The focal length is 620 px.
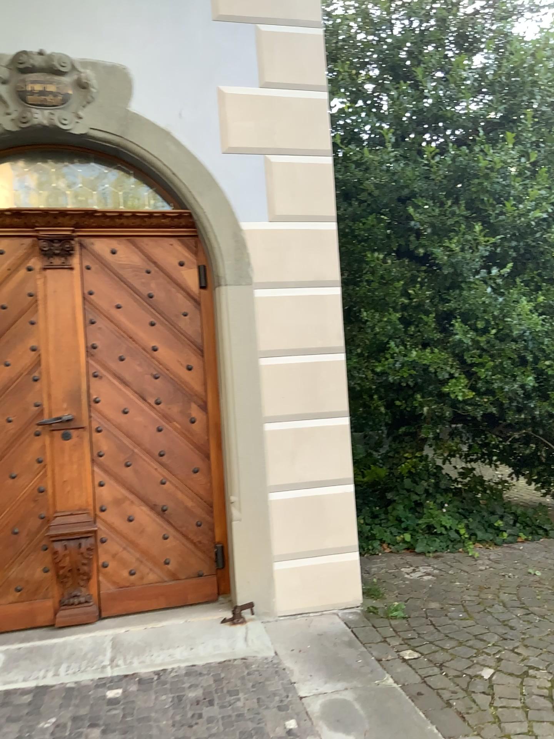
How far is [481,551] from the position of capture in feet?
14.5

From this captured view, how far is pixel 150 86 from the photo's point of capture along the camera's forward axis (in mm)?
3324

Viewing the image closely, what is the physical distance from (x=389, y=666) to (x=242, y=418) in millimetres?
1380

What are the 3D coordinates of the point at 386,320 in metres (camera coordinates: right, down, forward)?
(0.77, -0.28, 4.28)

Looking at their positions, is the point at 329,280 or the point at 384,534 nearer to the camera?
the point at 329,280

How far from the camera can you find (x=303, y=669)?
108 inches

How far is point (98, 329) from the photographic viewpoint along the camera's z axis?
11.0 ft

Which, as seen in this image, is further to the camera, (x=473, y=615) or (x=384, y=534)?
(x=384, y=534)

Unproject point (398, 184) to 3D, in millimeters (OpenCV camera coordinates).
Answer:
(804, -1159, 4059)

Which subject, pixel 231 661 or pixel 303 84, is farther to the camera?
pixel 303 84

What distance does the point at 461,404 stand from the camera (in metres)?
4.36

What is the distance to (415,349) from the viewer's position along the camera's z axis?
14.0ft

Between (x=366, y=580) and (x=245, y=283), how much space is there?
2056 millimetres

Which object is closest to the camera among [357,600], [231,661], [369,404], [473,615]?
[231,661]

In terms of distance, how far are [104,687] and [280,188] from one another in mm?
2623

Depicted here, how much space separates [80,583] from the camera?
3248 mm

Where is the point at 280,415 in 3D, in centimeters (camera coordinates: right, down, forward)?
(2, 30, 340)

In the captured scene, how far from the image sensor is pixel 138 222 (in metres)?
3.38

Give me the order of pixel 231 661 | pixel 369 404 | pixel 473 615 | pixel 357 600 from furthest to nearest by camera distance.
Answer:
pixel 369 404 → pixel 357 600 → pixel 473 615 → pixel 231 661

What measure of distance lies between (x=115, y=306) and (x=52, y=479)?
3.19 ft

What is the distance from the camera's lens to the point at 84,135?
3.22m

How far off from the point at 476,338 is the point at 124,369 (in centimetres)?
228

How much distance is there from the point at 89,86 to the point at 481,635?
11.2ft
